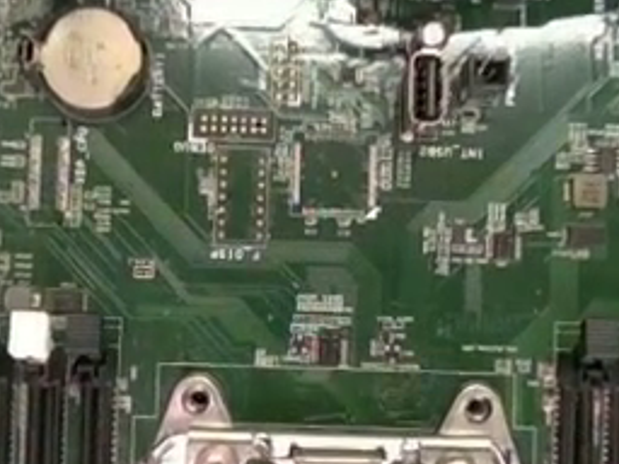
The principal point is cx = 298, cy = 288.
- From the gripper camera's point of view, where exactly is the round silver coin battery? Please answer with x, y, z in inches using the axes x forward, y left, z up.
= 7.3, 1.6, 1.7
